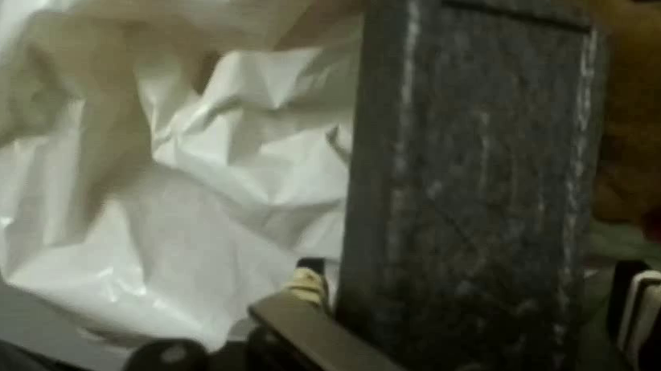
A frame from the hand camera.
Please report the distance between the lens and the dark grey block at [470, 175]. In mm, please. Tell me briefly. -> Estimated at 122 millimeters.
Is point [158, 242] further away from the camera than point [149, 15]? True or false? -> True
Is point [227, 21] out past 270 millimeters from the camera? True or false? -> False
